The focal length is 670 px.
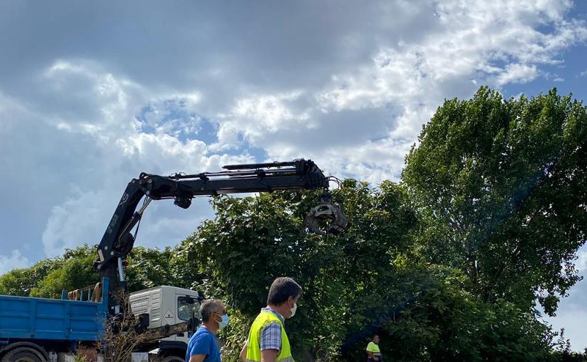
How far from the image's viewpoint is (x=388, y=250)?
55.9ft

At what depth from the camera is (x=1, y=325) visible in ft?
47.5

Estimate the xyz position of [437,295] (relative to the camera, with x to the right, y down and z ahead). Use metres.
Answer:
(3.78, 3.02, 17.35)

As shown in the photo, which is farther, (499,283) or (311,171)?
(499,283)

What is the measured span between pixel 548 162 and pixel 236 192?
15532 millimetres

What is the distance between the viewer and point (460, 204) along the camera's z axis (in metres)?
25.6

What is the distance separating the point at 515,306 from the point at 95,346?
1320 centimetres

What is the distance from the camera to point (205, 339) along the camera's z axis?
5.79m

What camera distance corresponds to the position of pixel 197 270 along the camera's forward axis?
55.2 ft

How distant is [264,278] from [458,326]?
662 cm

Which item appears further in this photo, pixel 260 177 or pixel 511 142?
pixel 511 142

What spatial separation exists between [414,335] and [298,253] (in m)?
3.73

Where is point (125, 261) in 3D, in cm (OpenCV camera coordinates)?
(-425, 205, 1697)

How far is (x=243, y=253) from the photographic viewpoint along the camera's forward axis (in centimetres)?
1485

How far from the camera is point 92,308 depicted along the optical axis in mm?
15919

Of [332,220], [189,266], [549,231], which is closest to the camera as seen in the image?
[332,220]

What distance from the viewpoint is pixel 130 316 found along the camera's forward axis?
49.4ft

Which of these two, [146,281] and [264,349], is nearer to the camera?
[264,349]

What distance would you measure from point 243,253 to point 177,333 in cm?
335

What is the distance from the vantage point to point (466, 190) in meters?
25.6

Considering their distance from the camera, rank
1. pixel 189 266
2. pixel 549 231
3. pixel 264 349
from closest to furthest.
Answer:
pixel 264 349
pixel 189 266
pixel 549 231

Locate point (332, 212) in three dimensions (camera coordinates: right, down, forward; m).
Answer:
(0.83, 0.66, 14.00)

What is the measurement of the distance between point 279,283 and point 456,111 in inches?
928
